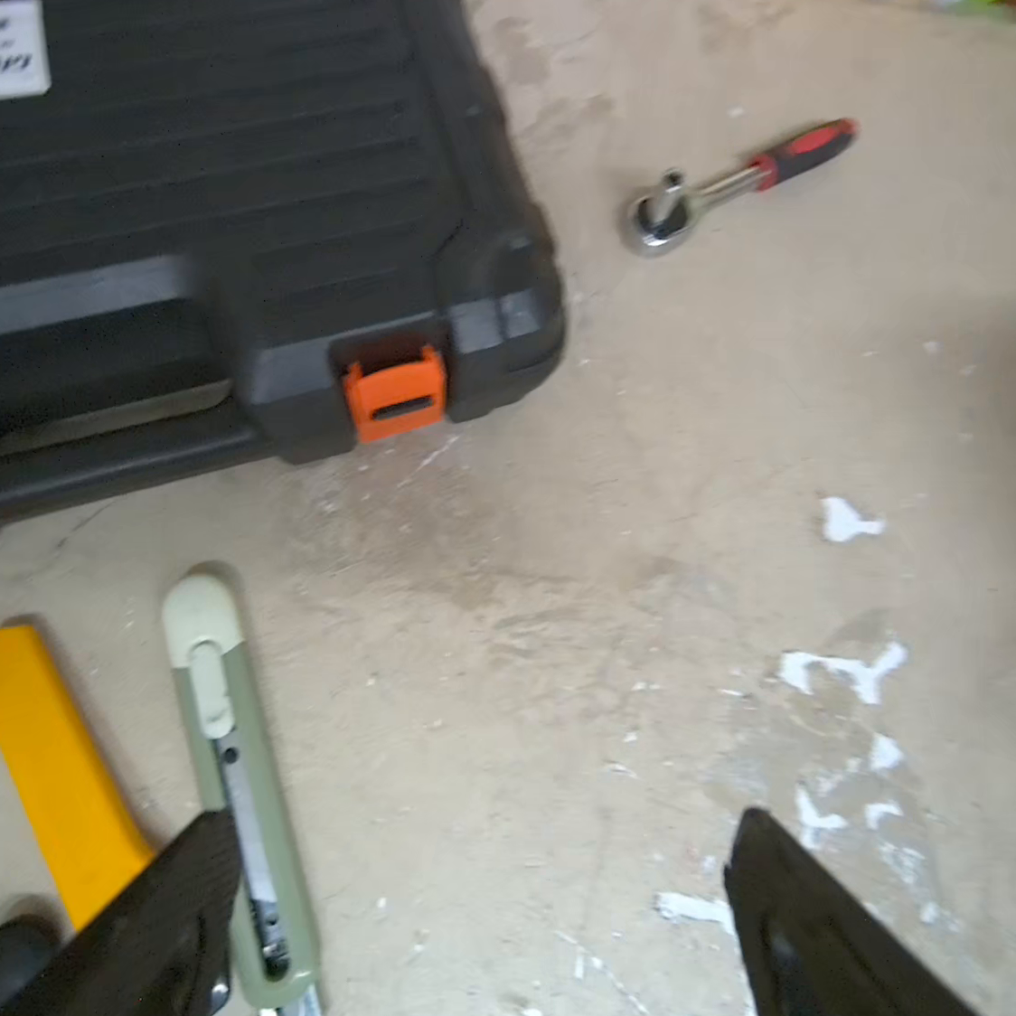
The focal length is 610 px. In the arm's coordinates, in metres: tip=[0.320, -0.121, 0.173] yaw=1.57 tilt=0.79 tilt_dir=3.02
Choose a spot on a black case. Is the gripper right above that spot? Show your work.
Black case: at (251, 208)
Where the gripper would land: (443, 769)
Offset right in the picture ≈ -0.074 m
Offset up in the picture ≈ 0.178 m
Picture right, in the arm's axes = (cos(yaw), sin(yaw)) = (cos(1.57), sin(1.57)) = (0.001, 1.000)
Picture up, in the arm's axes = (-sin(yaw), cos(yaw)) = (-1.000, 0.001)
Move = offset right × picture right + offset up × picture up = -0.074 × (0.001, 1.000) + 0.178 × (-1.000, 0.001) = (-0.178, -0.074) m
Target = tip + move = (0.320, -0.121) + (-0.178, -0.074) = (0.142, -0.195) m
Distance to move = √((-0.178)² + (-0.074)²) = 0.193 m
Lined up (within 0.02 m)? 0.193 ≥ 0.02, so no
